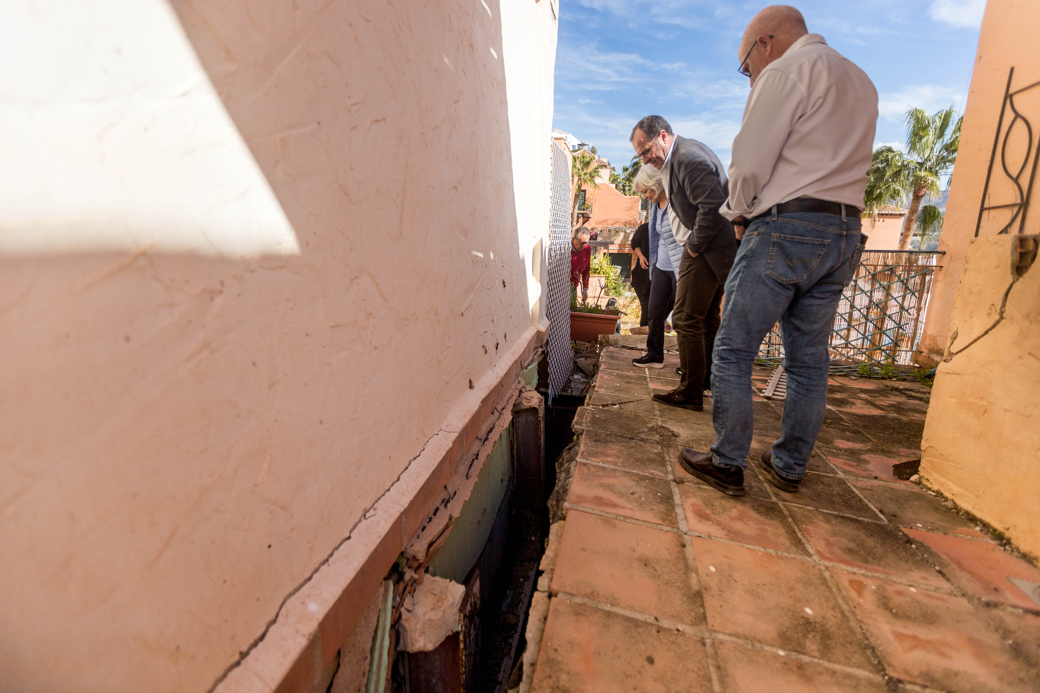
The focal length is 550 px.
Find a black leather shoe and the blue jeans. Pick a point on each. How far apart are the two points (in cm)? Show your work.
Black leather shoe: at (713, 472), depth ~ 217.3 cm
Blue jeans: at (805, 316), depth ~ 201.9 cm
Offset in the image plane ~ 66.9 cm
Depth offset = 217.3 - 201.9 = 15.4 cm
Distance = sqrt(offset in the image plane**2 + depth offset**2) = sqrt(66.9**2 + 15.4**2) = 68.6 cm
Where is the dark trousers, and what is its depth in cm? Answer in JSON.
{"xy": [696, 322], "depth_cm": 290.5}
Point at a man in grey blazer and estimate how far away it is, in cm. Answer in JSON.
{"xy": [700, 242], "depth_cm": 270.9}
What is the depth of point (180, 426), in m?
0.990
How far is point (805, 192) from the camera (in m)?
1.897
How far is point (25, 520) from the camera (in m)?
0.836
